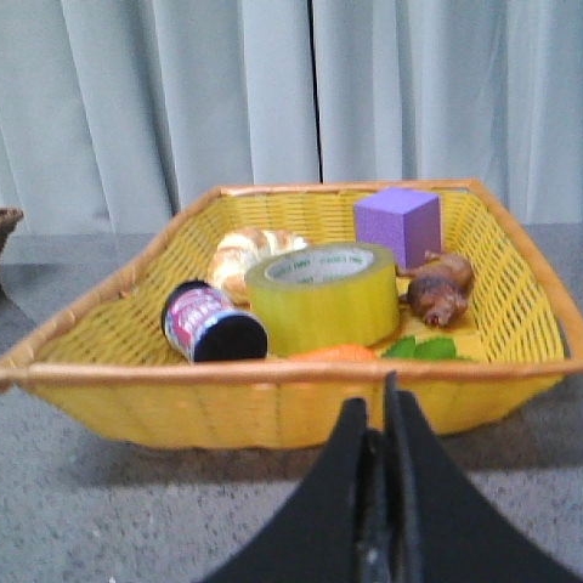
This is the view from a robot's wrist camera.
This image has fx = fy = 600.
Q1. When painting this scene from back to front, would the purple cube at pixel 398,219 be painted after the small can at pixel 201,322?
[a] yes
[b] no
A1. [b]

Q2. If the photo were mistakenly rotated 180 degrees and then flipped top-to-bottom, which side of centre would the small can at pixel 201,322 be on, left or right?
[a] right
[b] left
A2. [a]

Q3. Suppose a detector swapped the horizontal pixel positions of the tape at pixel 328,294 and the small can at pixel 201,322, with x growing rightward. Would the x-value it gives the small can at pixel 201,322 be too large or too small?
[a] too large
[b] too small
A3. [a]

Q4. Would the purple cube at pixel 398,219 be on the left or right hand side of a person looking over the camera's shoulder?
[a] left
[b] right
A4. [b]

